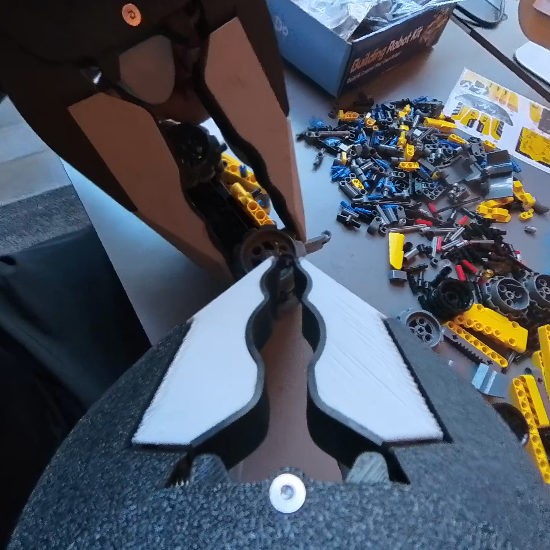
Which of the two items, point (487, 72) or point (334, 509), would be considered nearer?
point (334, 509)

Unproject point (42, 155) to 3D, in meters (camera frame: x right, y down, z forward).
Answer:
(-0.794, -0.402, 1.145)

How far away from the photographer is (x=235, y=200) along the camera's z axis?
8.20 inches

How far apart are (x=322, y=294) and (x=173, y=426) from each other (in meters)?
0.063

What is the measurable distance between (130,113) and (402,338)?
0.127 meters

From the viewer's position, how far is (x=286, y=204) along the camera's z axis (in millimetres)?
162

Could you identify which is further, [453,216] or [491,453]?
[453,216]

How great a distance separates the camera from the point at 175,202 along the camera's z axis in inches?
5.57

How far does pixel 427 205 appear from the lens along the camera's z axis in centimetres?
31.6

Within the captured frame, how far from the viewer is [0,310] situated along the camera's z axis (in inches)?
12.28

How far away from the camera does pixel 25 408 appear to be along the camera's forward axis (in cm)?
24.8

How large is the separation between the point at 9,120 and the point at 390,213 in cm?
146.6

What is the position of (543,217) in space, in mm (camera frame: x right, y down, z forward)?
(290, -61, 327)

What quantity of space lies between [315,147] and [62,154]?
10.43 inches

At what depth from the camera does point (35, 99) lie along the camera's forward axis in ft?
0.376

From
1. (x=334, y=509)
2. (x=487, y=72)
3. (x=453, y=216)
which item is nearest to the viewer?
(x=334, y=509)

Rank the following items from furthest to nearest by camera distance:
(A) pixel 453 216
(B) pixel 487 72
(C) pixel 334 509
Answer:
(B) pixel 487 72 → (A) pixel 453 216 → (C) pixel 334 509

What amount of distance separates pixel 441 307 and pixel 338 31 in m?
0.343

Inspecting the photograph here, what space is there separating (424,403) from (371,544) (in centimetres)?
3.4

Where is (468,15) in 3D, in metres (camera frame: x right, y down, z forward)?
(0.302, -0.400, 0.497)

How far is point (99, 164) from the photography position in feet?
0.417

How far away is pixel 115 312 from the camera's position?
0.329m
